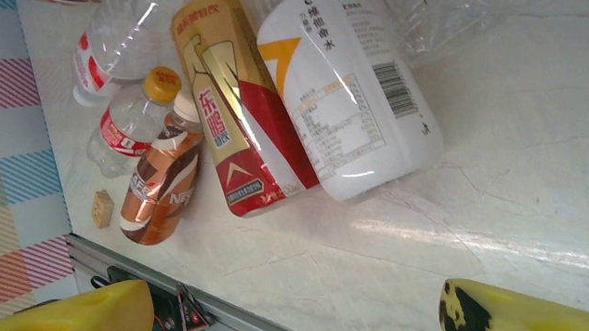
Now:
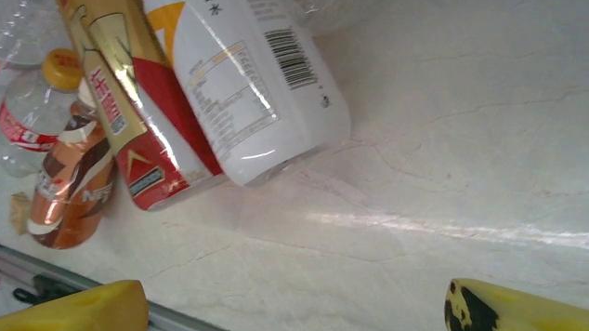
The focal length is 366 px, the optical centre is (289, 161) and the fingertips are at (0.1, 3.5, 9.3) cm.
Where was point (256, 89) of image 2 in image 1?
[365, 116]
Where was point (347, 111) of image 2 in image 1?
[442, 137]
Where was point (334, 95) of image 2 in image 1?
[431, 122]
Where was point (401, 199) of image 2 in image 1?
[485, 220]
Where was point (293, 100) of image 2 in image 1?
[397, 128]
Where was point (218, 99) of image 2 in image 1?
[328, 124]
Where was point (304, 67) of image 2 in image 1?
[407, 97]
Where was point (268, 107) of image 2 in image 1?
[375, 133]
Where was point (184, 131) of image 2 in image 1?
[283, 148]
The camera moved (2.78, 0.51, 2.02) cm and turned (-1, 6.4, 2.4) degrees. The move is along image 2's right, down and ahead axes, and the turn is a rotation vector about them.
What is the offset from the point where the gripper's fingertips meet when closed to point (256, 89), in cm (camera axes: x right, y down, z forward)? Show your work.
In image 1: (365, 116)
Lens distortion: small
Without the rotation = (365, 116) rotated by (1, -6.4, -2.4) degrees = (321, 108)
Parallax in x = 321 - 256 = 65 px
Pixels from centre = 321 - 289 = 32 px
Depth = (focal length * move right - pixels from centre * move ahead) / parallax = (366 * 2.78 - 32 * 2.02) / 65 = (1017.48 - 64.64) / 65 = 952.84 / 65 = 14.7 cm
Right of the camera = (x - centre x) * depth / focal length = (256 - 289) * 14.7 / 366 = -1.3 cm
Down from the camera = (y - centre y) * depth / focal length = (89 - 161) * 14.7 / 366 = -2.9 cm
From the fingertips = (right, down, depth) - fingertips = (-1.3, -2.9, 14.7) - (0.1, 3.5, 9.3) = (-1.4, -6.4, 5.4) cm
Would the fingertips close on that exact spot? no
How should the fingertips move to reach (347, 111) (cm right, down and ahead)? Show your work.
In image 1: (442, 137)
Lens distortion: small
Without the rotation = (442, 137) rotated by (1, -6.4, -2.4) degrees = (395, 126)
Parallax in x = 395 - 347 = 48 px
Pixels from centre = 395 - 289 = 106 px
Depth = (focal length * move right - pixels from centre * move ahead) / parallax = (366 * 2.78 - 106 * 2.02) / 48 = (1017.48 - 214.12) / 48 = 803.36 / 48 = 16.7 cm
Right of the camera = (x - centre x) * depth / focal length = (347 - 289) * 16.7 / 366 = 2.6 cm
Down from the camera = (y - centre y) * depth / focal length = (111 - 161) * 16.7 / 366 = -2.3 cm
From the fingertips = (right, down, depth) - fingertips = (2.6, -2.3, 16.7) - (0.1, 3.5, 9.3) = (2.5, -5.8, 7.4) cm
Would the fingertips close on that exact spot? no
